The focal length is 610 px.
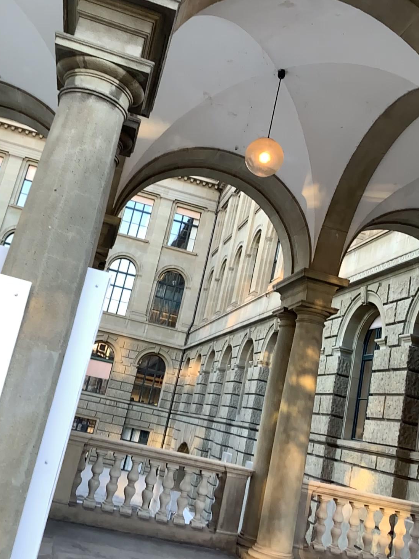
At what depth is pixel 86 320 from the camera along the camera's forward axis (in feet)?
10.6

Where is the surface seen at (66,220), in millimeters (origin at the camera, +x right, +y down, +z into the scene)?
(-701, -290, 2973)

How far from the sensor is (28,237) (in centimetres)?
292

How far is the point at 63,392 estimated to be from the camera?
300 cm

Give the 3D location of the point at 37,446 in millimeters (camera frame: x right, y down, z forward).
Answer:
(-833, 807, 3007)

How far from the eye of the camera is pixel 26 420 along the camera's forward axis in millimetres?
2832

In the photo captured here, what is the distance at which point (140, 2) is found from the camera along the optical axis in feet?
10.2

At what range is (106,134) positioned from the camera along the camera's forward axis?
3.07 metres

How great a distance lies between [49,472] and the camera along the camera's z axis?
3216 mm

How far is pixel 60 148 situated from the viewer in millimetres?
3018

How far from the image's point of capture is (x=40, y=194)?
297 centimetres

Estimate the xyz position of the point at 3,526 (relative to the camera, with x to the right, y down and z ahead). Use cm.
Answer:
(-91, 109, 276)
